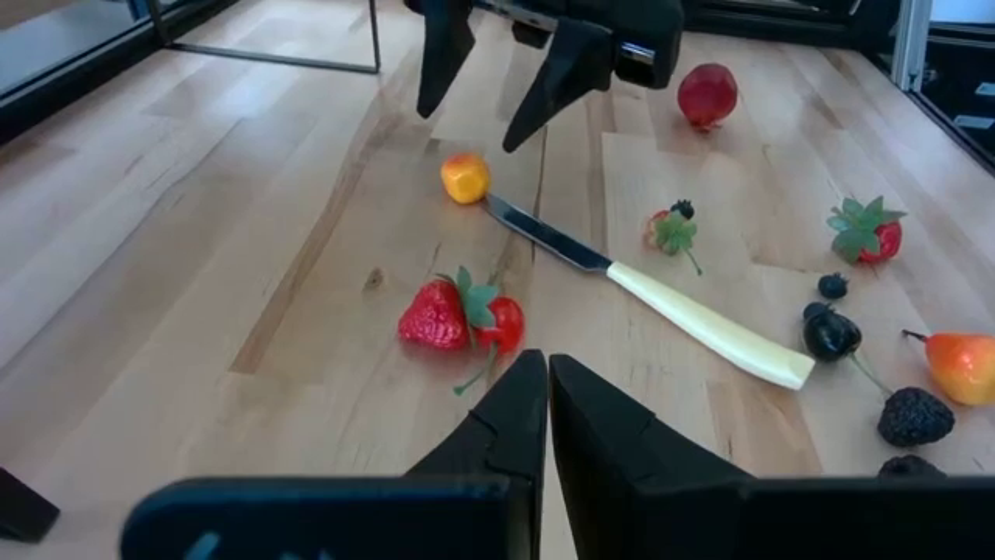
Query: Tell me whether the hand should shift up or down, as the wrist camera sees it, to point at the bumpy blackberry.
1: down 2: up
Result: 1: down
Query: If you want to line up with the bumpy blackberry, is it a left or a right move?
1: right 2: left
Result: 1: right
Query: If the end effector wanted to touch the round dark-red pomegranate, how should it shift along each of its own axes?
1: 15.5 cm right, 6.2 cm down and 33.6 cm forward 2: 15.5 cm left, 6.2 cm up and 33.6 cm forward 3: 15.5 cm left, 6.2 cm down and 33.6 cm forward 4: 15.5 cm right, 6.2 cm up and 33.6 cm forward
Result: 4: 15.5 cm right, 6.2 cm up and 33.6 cm forward
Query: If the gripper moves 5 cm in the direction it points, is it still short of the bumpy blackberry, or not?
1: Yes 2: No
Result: 1: Yes
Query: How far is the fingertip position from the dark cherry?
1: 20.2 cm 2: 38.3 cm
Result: 1: 20.2 cm
